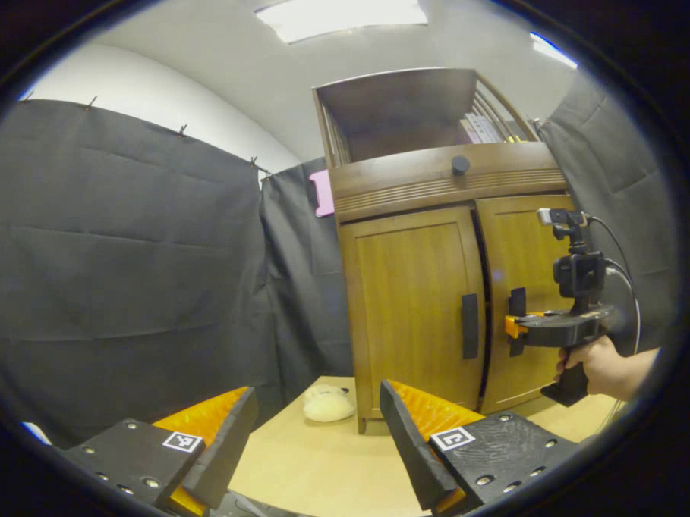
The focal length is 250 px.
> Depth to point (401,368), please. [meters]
0.394
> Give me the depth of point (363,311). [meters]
0.413
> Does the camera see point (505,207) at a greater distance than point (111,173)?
no
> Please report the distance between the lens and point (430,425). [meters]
0.077
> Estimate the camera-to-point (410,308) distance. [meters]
0.396
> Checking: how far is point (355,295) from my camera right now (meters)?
0.417
